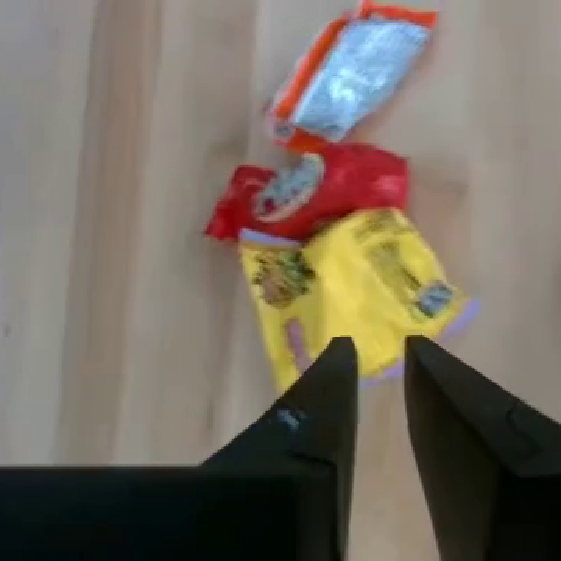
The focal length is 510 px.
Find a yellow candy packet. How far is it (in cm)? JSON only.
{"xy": [357, 285], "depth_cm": 17.2}
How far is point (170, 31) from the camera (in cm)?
22.5
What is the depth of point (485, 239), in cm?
19.0
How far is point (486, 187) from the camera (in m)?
0.194
